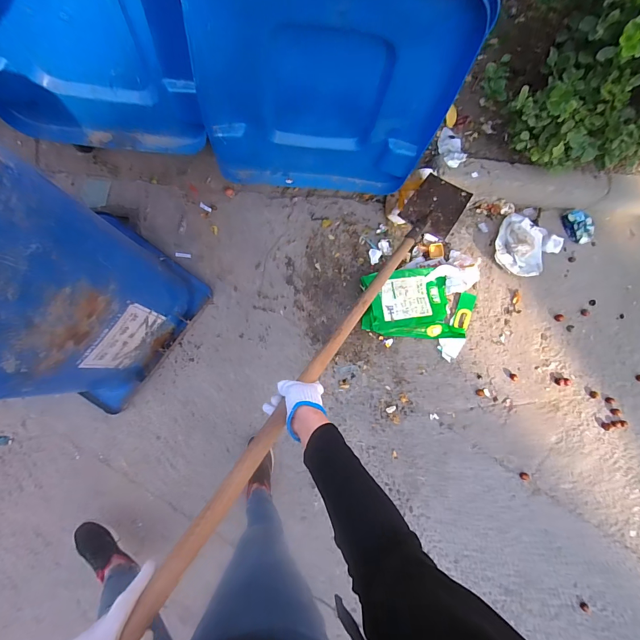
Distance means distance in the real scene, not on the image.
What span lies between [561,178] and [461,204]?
1.852 ft

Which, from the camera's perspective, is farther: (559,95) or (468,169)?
(468,169)

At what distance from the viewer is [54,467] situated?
1244 millimetres

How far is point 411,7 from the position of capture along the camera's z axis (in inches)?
24.06

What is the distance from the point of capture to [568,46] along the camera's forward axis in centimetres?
105.7

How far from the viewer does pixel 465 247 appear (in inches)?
60.54

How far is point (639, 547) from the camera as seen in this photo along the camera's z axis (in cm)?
148.8

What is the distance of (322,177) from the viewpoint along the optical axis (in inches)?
44.35

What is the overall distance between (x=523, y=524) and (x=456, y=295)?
3.274 feet

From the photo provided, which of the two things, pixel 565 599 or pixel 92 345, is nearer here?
pixel 92 345

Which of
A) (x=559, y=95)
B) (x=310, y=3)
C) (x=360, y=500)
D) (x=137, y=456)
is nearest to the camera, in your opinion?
(x=360, y=500)

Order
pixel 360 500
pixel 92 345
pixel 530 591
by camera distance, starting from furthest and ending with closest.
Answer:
pixel 530 591 → pixel 92 345 → pixel 360 500

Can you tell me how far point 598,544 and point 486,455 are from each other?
0.626m

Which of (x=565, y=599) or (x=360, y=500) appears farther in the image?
(x=565, y=599)

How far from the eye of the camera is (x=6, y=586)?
1164 mm

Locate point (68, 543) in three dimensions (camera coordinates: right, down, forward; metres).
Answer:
(-0.890, 0.789, 1.217)

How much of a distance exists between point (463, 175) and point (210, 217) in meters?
1.059

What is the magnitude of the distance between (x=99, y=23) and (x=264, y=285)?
865 millimetres

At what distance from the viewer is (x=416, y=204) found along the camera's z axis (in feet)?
4.138

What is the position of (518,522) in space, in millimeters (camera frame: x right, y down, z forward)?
(830, 845, 1437)

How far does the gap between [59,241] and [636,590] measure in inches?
93.01

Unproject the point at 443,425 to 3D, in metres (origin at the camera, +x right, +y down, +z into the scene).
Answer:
(0.513, 0.437, 1.426)

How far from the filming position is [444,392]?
1451mm
